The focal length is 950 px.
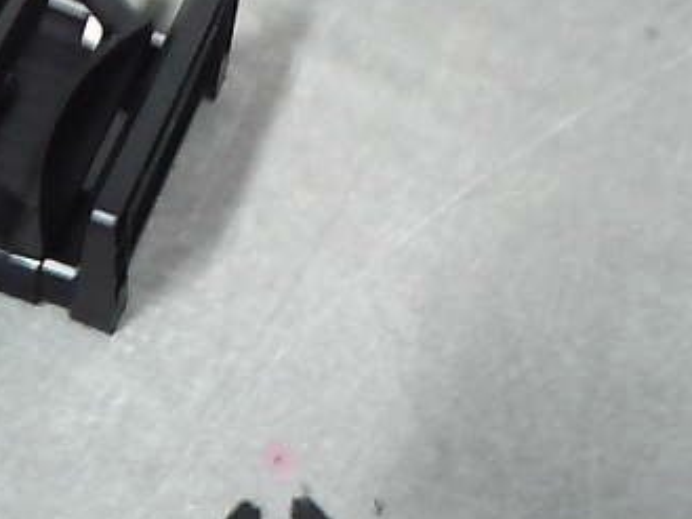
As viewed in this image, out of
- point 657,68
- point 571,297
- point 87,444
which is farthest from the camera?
point 657,68

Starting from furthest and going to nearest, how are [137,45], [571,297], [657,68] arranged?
[657,68]
[571,297]
[137,45]

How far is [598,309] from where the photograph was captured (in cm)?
36.8

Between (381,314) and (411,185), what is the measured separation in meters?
0.06

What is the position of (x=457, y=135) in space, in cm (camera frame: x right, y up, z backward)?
(4.5, 5.0, -38.9)

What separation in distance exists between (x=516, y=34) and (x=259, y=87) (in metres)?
0.12

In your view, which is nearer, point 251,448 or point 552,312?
point 251,448

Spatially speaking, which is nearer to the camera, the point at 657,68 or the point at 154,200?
the point at 154,200

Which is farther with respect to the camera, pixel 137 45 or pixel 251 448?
pixel 137 45

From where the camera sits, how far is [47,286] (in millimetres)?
309

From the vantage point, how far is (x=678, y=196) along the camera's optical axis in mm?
401

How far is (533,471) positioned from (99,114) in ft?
0.65

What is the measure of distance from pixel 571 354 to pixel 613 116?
114 millimetres

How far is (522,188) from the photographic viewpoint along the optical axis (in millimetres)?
385

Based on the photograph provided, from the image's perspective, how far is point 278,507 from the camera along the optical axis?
306mm

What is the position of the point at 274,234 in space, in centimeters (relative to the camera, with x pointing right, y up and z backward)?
(-2.6, 0.9, -35.0)

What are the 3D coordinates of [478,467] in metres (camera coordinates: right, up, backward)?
(0.046, -0.072, -0.328)

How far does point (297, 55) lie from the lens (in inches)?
15.32

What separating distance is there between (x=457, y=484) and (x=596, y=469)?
0.170ft

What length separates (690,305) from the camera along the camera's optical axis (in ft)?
1.24

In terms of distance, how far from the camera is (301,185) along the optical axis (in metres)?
0.36

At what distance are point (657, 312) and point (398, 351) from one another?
0.11 meters

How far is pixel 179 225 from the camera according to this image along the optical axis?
1.124ft
